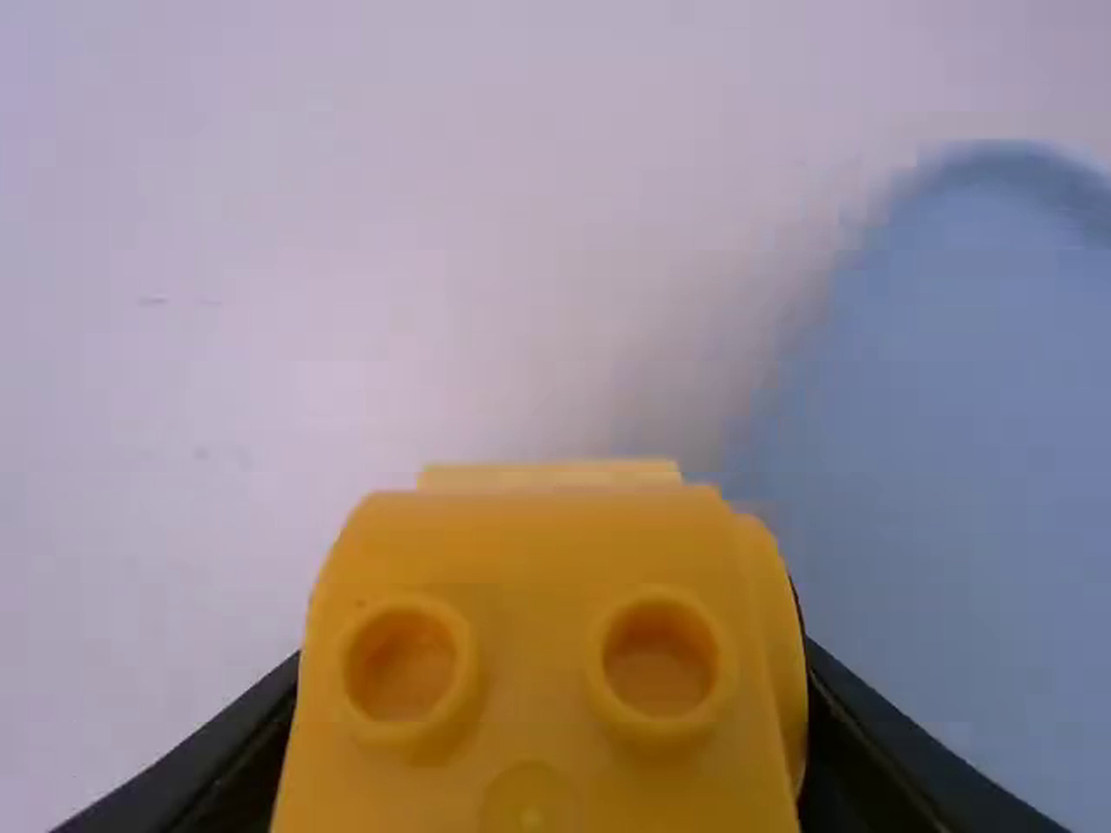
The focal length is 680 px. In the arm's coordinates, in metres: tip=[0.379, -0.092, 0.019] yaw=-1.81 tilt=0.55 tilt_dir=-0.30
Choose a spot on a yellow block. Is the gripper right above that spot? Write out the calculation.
Yellow block: pixel (540, 748)
Where the gripper would land: (562, 674)
Error right in the image ~ -0.003 m
Error up in the image ~ 0.004 m
Image right, in the arm's axes = (cos(yaw), sin(yaw)) = (cos(-1.81), sin(-1.81)) = (-0.237, -0.972)
Image up, in the arm's axes = (-sin(yaw), cos(yaw)) = (0.972, -0.237)
Move = error right * image right + error up * image up = -0.003 * (-0.237, -0.972) + 0.004 * (0.972, -0.237) = (0.005, 0.002) m
Target = tip + move = (0.379, -0.092) + (0.005, 0.002) = (0.384, -0.090) m
Distance to move = sqrt(0.005**2 + 0.002**2) = 0.005 m
Lined up (within 0.02 m)? 0.005 < 0.02, so yes
